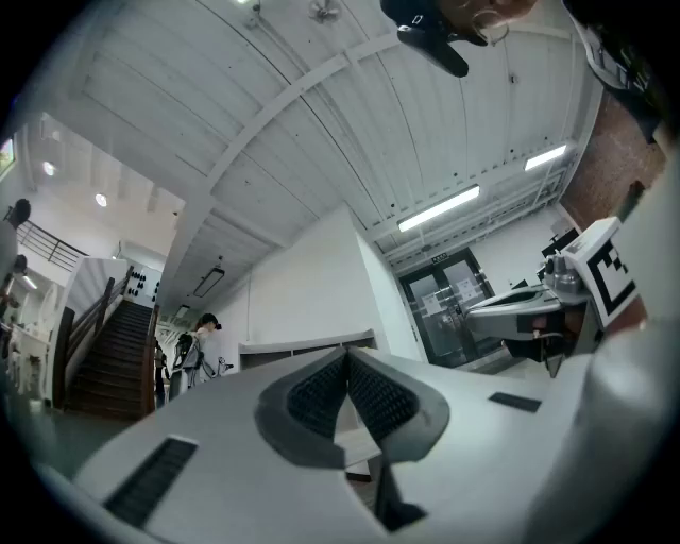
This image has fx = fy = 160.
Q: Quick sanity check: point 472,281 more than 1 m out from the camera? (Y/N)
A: Y
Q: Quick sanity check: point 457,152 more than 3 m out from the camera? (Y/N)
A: N
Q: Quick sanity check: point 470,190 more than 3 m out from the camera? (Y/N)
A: N
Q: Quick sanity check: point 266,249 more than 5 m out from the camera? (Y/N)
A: N
